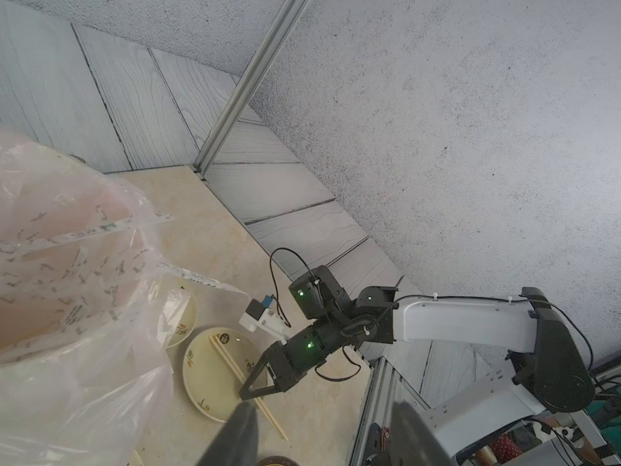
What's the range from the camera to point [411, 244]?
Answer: That's 73.4 centimetres.
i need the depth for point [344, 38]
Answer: 66.9 centimetres, roughly.
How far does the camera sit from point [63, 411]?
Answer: Close to 19.2 centimetres.
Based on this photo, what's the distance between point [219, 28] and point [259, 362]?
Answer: ~56.8 centimetres
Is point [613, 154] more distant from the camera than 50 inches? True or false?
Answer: false
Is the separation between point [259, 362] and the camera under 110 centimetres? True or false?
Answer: true
